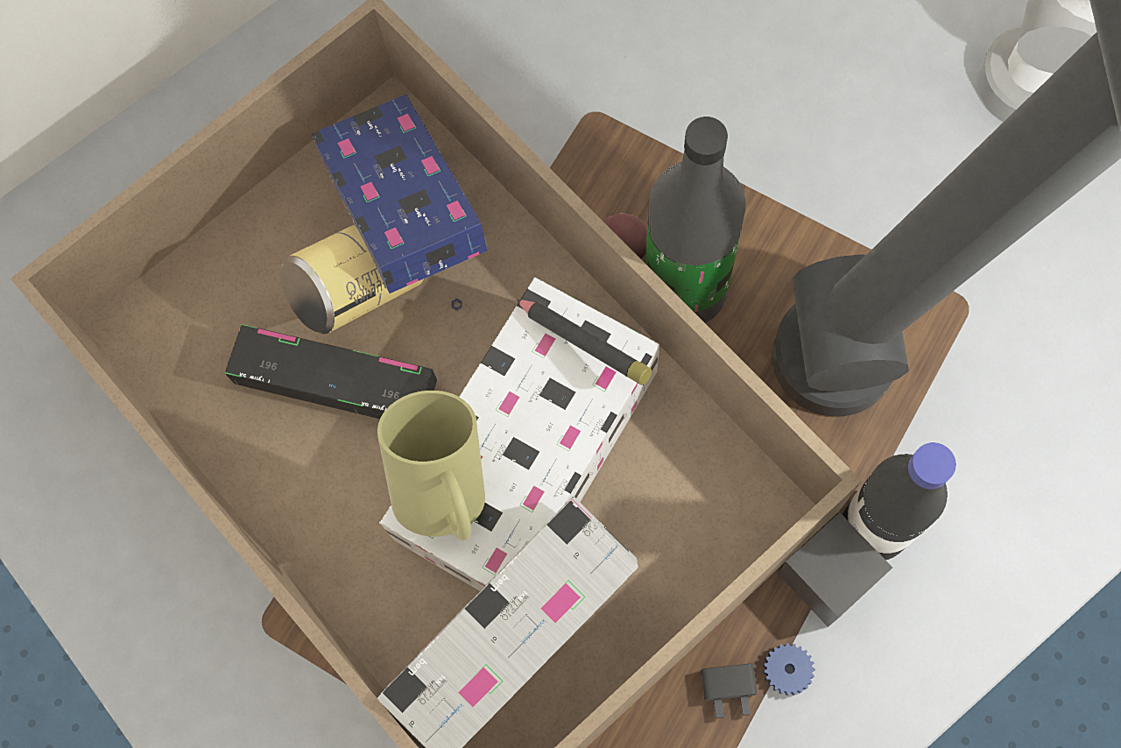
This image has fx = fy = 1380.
Question: Measure the width of the box at (399,193) from the image.
Answer: 0.094 meters

Question: Measure the width of the block at (834,569) from the image.
Answer: 0.072 meters

Question: Range to the box at (399,193)?
Answer: 1.184 meters

Question: Tell me the distance between the camera and the block at (834,569).
Answer: 1.122 meters

